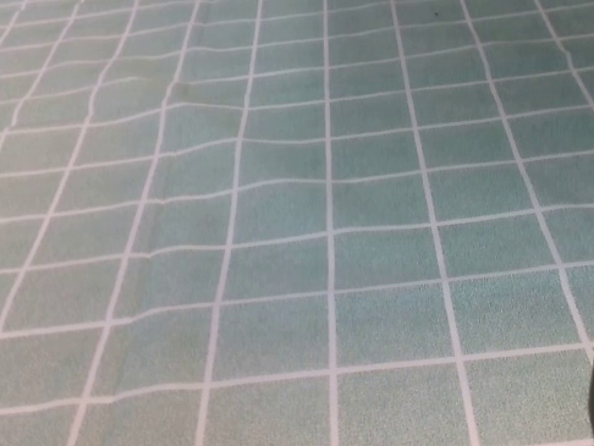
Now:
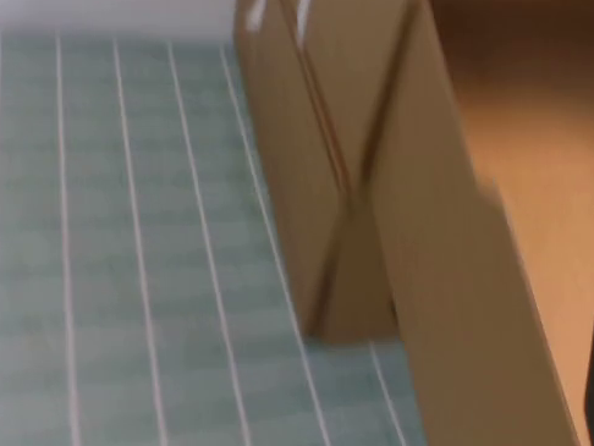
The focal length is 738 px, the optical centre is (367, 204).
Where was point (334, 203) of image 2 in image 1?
out of view
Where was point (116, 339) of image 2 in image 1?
[446, 53]
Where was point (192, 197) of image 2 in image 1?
out of view
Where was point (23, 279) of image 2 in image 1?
[354, 21]
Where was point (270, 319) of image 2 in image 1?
out of view
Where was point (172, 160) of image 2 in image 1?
out of view
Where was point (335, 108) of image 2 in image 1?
out of view
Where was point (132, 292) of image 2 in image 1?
[456, 23]
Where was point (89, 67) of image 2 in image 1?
out of view
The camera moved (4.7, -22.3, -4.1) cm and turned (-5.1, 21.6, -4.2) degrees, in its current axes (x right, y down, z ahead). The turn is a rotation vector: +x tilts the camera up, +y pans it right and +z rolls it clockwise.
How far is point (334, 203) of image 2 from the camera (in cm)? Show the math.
Same point in image 1: out of view, so can't triangulate
Depth ≈ 42.2 cm
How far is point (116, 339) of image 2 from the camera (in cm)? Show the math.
Same point in image 1: (446, 53)
Lens distortion: small
With the camera's turn undone = (446, 53) rotated by (5.1, -21.6, 4.2) degrees = (175, -27)
Shift in y = -27 - 339 = -366 px
Pixels from centre = -27 - 204 = -231 px
Depth = (focal length × move down - pixels from centre × move ahead) / shift = (738 × (-22.3) - (-231) × (-4.1)) / (-366) = (-16457.4 - 947.1) / (-366) = -17404.5 / (-366) = 47.6 cm
